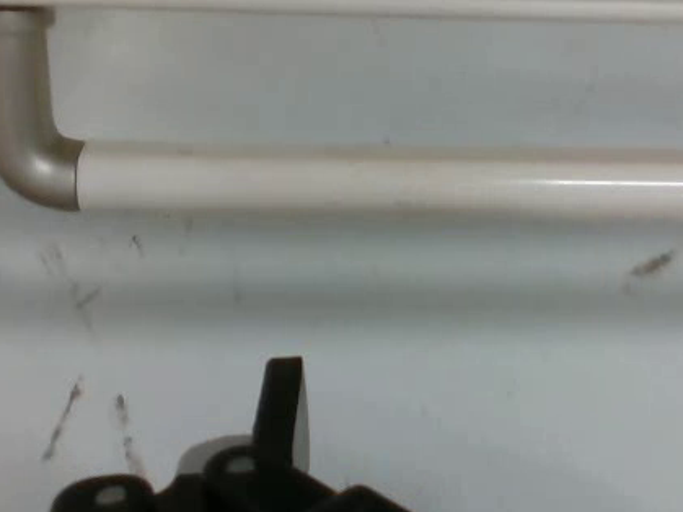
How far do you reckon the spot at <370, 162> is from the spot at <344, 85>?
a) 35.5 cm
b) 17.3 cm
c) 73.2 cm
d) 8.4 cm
b
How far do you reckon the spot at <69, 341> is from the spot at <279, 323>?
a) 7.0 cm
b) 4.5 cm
a
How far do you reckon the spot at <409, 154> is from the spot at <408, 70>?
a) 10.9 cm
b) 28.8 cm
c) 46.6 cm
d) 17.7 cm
d
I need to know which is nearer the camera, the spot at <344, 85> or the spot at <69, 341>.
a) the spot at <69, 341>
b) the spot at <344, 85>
a
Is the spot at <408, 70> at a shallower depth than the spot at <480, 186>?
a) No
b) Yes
a
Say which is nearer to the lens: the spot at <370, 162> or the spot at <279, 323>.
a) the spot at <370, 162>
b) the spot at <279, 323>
a
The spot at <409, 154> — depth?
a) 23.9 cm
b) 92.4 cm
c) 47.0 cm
a
